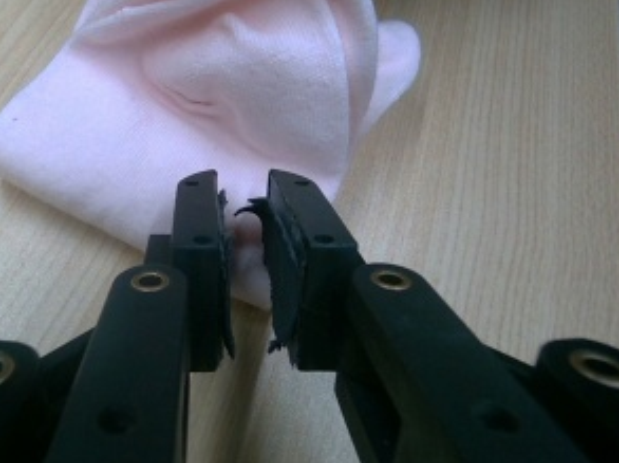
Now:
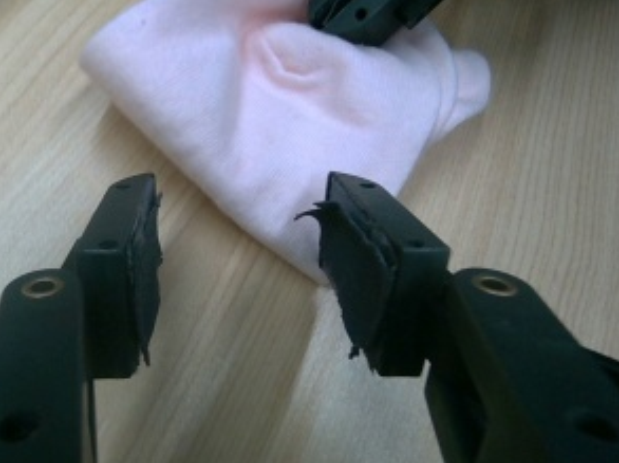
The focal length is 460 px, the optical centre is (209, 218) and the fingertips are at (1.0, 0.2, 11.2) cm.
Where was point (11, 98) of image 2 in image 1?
out of view
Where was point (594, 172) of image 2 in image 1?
[533, 147]
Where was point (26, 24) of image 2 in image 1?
out of view
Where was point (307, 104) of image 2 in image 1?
[221, 133]
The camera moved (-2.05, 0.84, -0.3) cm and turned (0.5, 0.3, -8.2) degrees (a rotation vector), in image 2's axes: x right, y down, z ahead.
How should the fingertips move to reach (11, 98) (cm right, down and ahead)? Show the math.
Same point in image 1: out of view, so can't triangulate
Depth by eye ≈ 12.9 cm
Right of the camera = (x - centre x) × depth / focal length = (11 - 209) × 12.9 / 460 = -5.6 cm
Down from the camera = (y - centre y) × depth / focal length = (98 - 218) × 12.9 / 460 = -3.4 cm
From the fingertips = (right, down, depth) - fingertips = (-5.6, -3.4, 12.9) - (1.0, 0.2, 11.2) = (-6.6, -3.6, 1.7) cm
Is that point where the fingertips would close? no
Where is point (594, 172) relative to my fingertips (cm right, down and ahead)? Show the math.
Same point in image 1: (533, 147)
Lens distortion: small
Corrected for the turn = (533, 147) rotated by (-0.5, -0.3, 8.2) degrees = (536, 198)
Shift in x = 536 - 594 = -58 px
Pixels from centre = 536 - 209 = 327 px
Depth = (focal length × move right - pixels from centre × move ahead) / shift = (460 × (-2.05) - 327 × (-0.3)) / (-58) = (-943 - (-98.1)) / (-58) = -844.9 / (-58) = 14.6 cm
Right of the camera ≈ 12.4 cm
Down from the camera ≈ -1.5 cm
From the fingertips = (right, down, depth) - fingertips = (12.4, -1.5, 14.6) - (1.0, 0.2, 11.2) = (11.4, -1.7, 3.4) cm
Is that point where the fingertips would close? no
